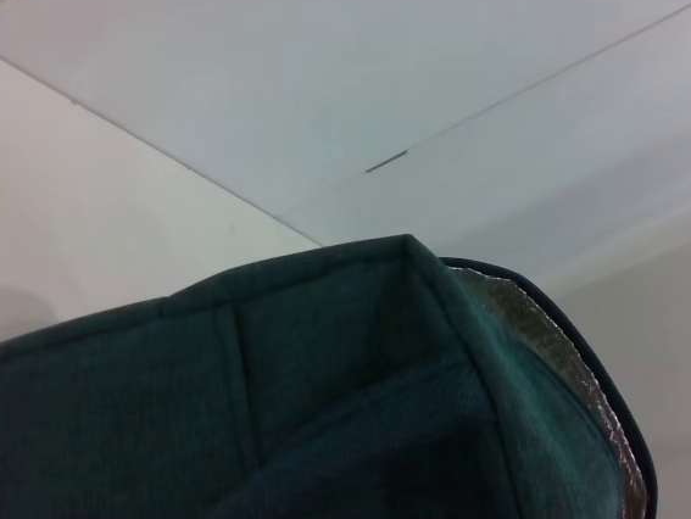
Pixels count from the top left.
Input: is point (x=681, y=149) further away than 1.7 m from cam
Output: no
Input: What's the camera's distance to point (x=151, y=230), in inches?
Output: Estimated at 19.3 in.
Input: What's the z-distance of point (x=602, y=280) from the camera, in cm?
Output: Maybe 145.6 cm.
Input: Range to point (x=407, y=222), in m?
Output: 0.851 m, roughly.
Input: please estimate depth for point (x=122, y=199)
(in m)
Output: Point (x=122, y=199) sits about 0.470 m away.
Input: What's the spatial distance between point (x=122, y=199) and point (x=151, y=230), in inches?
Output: ~1.2 in
